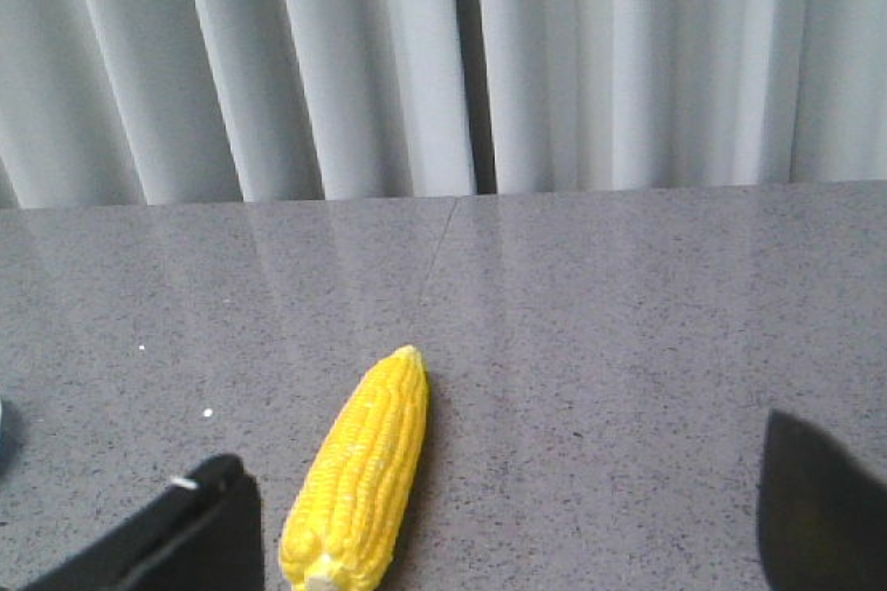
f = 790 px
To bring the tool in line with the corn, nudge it left.
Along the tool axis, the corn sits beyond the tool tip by 7.3 in.
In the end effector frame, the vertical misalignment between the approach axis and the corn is 5.7 in down.
